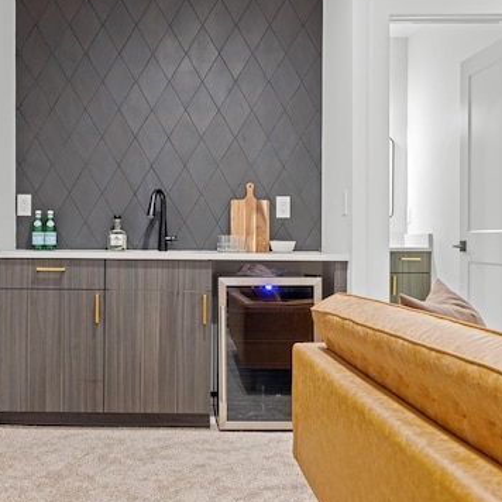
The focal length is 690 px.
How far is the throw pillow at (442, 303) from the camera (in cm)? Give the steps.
Edge pixels: (398, 298), (483, 320)
Real size ≈ 24.1 cm
Size in the image = √((483 - 398)² + (320 - 298)²) = 88 px
Depth = focal length · real size / size in the image = 690 · 24.1 / 88 = 189.0 cm
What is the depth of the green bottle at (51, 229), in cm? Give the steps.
Edge pixels: (51, 209), (50, 249)
Real size ≈ 23.0 cm
Size in the image = √((51 - 50)² + (249 - 209)²) = 40 px
Depth = focal length · real size / size in the image = 690 · 23.0 / 40 = 396.8 cm
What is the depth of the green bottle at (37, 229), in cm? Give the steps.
Edge pixels: (37, 209), (37, 249)
Real size ≈ 23.1 cm
Size in the image = 249 - 209 = 40 px
Depth = focal length · real size / size in the image = 690 · 23.1 / 40 = 398.5 cm
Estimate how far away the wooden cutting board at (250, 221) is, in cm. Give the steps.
Edge pixels: (250, 181), (249, 252)
Real size ≈ 40.7 cm
Size in the image = √((250 - 249)² + (252 - 181)²) = 71 px
Depth = focal length · real size / size in the image = 690 · 40.7 / 71 = 395.5 cm
